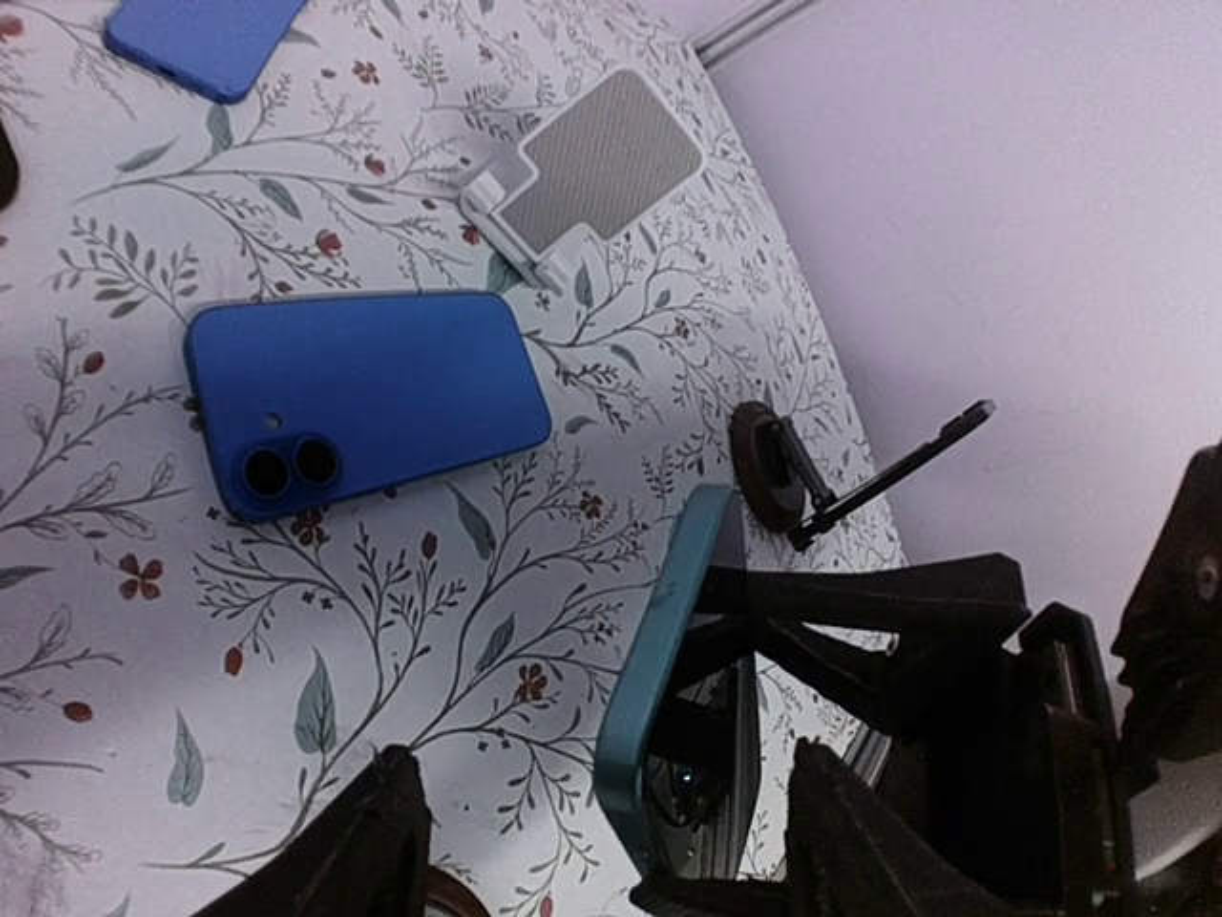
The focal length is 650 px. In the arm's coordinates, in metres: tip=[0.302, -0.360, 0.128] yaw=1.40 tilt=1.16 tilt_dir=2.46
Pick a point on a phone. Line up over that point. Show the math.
Phone: at (333, 400)
Going straight down, the gripper lands at: (607, 778)
Gap right in the image ≈ -0.012 m
Gap up in the image ≈ 0.112 m
Image right, in the arm's axes = (cos(yaw), sin(yaw)) = (cos(1.40), sin(1.40)) = (0.170, 0.985)
Image up, in the arm's axes = (-sin(yaw), cos(yaw)) = (-0.985, 0.170)
Move = gap right × image right + gap up × image up = -0.012 × (0.170, 0.985) + 0.112 × (-0.985, 0.170) = (-0.112, 0.007) m
New position = tip + move = (0.302, -0.360) + (-0.112, 0.007) = (0.190, -0.353) m
Length of the move = √((-0.112)² + 0.007²) = 0.112 m
Lined up before the move (within 0.02 m)? 0.112 ≥ 0.02, so no
